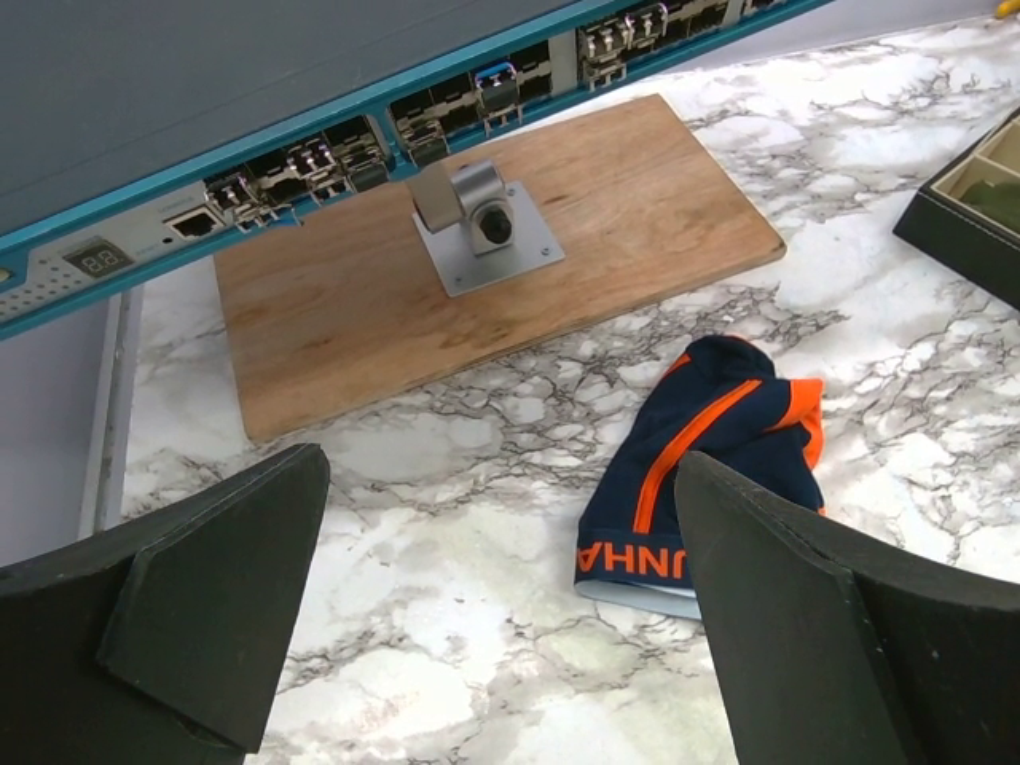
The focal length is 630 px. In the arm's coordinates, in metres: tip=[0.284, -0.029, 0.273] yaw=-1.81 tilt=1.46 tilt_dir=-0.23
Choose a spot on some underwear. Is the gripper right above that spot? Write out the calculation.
Underwear: pixel (721, 405)
Spot straight below the gripper: (527, 663)
Offset right in the image: about 0.120 m
Offset up in the image: about 0.131 m
Image right, in the arm's axes = (cos(yaw), sin(yaw)) = (cos(-1.81), sin(-1.81)) = (-0.237, -0.972)
Image up, in the arm's axes = (-sin(yaw), cos(yaw)) = (0.972, -0.237)
Move = offset right * image right + offset up * image up = 0.120 * (-0.237, -0.972) + 0.131 * (0.972, -0.237) = (0.099, -0.148) m
New position = tip + move = (0.284, -0.029) + (0.099, -0.148) = (0.383, -0.177) m
Length of the move = sqrt(0.099^2 + (-0.148)^2) = 0.178 m
Lined up (within 0.02 m)? 0.178 >= 0.02, so no
